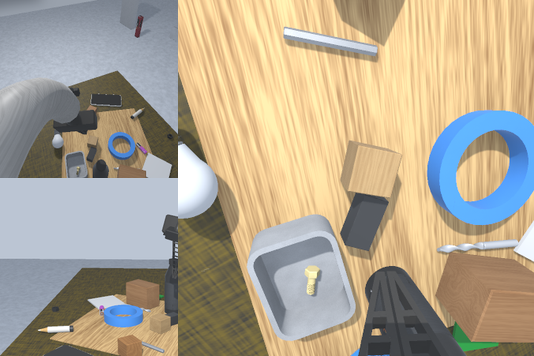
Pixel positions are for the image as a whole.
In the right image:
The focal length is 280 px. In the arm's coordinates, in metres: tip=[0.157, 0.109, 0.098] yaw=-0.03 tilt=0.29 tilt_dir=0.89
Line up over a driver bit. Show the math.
Driver bit: at (329, 41)
Where the gripper would land: (337, 193)
Offset right in the image ~ -0.004 m
Offset up in the image ~ 0.126 m
Image right, in the arm's axes = (cos(yaw), sin(yaw)) = (cos(-0.03), sin(-0.03)) = (1.000, -0.030)
Image up, in the arm's axes = (-sin(yaw), cos(yaw)) = (0.030, 1.000)
Move = offset right * image right + offset up * image up = -0.004 * (1.000, -0.030) + 0.126 * (0.030, 1.000) = (0.000, 0.126) m
Target = tip + move = (0.157, 0.109) + (0.000, 0.126) = (0.157, 0.235) m
Length of the move = sqrt(0.000**2 + 0.126**2) = 0.126 m
Already lined up (within 0.02 m)? 0.126 >= 0.02, so no
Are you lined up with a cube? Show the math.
Cube: at (370, 169)
Where the gripper would land: (337, 193)
Offset right in the image ~ 0.021 m
Offset up in the image ~ 0.030 m
Image right, in the arm's axes = (cos(yaw), sin(yaw)) = (cos(-0.03), sin(-0.03)) = (1.000, -0.030)
Image up, in the arm's axes = (-sin(yaw), cos(yaw)) = (0.030, 1.000)
Move = offset right * image right + offset up * image up = 0.021 * (1.000, -0.030) + 0.030 * (0.030, 1.000) = (0.022, 0.029) m
Target = tip + move = (0.157, 0.109) + (0.022, 0.029) = (0.179, 0.138) m
Length of the move = sqrt(0.022**2 + 0.029**2) = 0.036 m
Lined up (within 0.02 m)? 0.036 >= 0.02, so no
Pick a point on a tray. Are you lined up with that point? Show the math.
Tray: at (291, 281)
Where the gripper would land: (337, 193)
Offset right in the image ~ -0.048 m
Offset up in the image ~ -0.085 m
Image right, in the arm's axes = (cos(yaw), sin(yaw)) = (cos(-0.03), sin(-0.03)) = (1.000, -0.030)
Image up, in the arm's axes = (-sin(yaw), cos(yaw)) = (0.030, 1.000)
Move = offset right * image right + offset up * image up = -0.048 * (1.000, -0.030) + (-0.085) * (0.030, 1.000) = (-0.051, -0.084) m
Target = tip + move = (0.157, 0.109) + (-0.051, -0.084) = (0.106, 0.025) m
Length of the move = sqrt((-0.051)**2 + (-0.084)**2) = 0.098 m
Lined up (within 0.02 m)? 0.098 >= 0.02, so no
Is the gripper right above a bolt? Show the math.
Bolt: at (311, 280)
Where the gripper would land: (337, 193)
Offset right in the image ~ -0.030 m
Offset up in the image ~ -0.081 m
Image right, in the arm's axes = (cos(yaw), sin(yaw)) = (cos(-0.03), sin(-0.03)) = (1.000, -0.030)
Image up, in the arm's axes = (-sin(yaw), cos(yaw)) = (0.030, 1.000)
Move = offset right * image right + offset up * image up = -0.030 * (1.000, -0.030) + (-0.081) * (0.030, 1.000) = (-0.032, -0.080) m
Target = tip + move = (0.157, 0.109) + (-0.032, -0.080) = (0.125, 0.029) m
Length of the move = sqrt((-0.032)**2 + (-0.080)**2) = 0.086 m
Lined up (within 0.02 m)? 0.086 >= 0.02, so no
